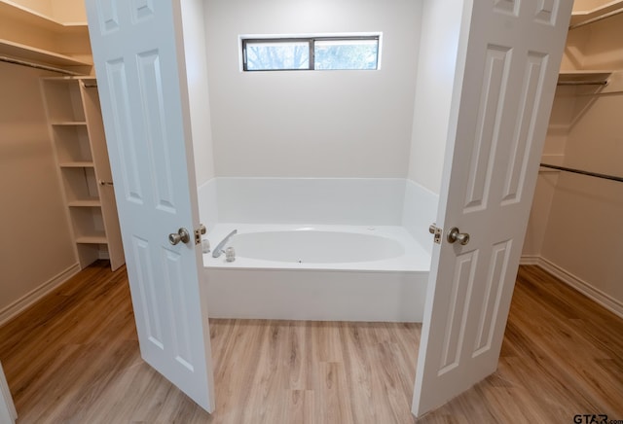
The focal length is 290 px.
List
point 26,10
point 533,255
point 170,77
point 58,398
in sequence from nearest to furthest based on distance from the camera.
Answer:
point 170,77
point 58,398
point 26,10
point 533,255

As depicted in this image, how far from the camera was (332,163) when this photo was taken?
2.90m

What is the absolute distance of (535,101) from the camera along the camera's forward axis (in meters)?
1.17

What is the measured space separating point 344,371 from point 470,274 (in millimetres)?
910

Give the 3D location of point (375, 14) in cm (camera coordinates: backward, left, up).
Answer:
(-252, -55, 171)

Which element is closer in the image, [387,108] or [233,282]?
[233,282]

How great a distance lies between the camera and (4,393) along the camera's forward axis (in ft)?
4.17

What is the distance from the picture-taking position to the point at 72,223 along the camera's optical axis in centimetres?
265

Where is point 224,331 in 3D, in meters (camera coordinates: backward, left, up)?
(-2.00, 0.60, -0.82)

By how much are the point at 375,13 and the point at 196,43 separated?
1.53 m

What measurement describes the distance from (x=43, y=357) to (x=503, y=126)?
8.88ft

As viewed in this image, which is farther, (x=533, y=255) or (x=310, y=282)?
(x=533, y=255)

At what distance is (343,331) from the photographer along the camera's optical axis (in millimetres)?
2010

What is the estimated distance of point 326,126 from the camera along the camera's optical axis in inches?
110

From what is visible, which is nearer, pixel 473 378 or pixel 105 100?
pixel 105 100

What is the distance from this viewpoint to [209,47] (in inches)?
104

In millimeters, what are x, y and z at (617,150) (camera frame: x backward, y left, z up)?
(-2174, -2281, 461)

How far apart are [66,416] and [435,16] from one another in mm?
3377

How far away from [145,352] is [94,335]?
1.86 feet

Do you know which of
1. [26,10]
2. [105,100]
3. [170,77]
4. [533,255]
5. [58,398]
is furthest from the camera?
[533,255]

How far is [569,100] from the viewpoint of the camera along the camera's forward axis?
259cm

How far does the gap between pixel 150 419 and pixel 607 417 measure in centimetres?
219

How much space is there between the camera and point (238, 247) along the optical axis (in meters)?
2.74
